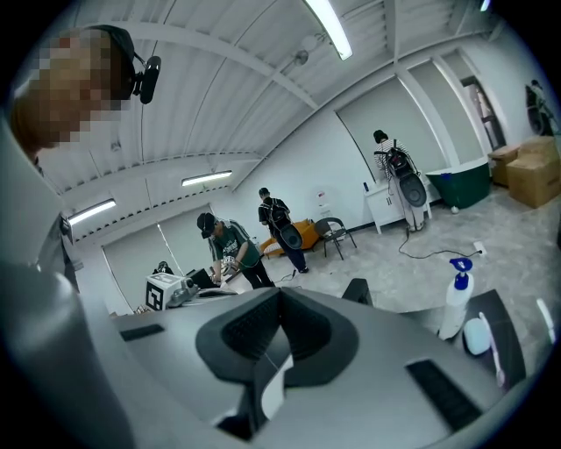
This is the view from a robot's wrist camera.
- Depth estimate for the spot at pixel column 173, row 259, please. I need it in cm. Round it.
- Approximately 302 centimetres.
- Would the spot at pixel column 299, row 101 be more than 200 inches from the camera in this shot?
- Nope.
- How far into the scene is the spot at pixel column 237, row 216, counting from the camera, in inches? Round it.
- Approximately 174 inches.
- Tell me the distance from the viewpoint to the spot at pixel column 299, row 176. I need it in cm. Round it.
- Approximately 293 centimetres.
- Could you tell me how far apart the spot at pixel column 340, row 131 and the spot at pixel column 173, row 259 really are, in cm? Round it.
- Approximately 500 centimetres.
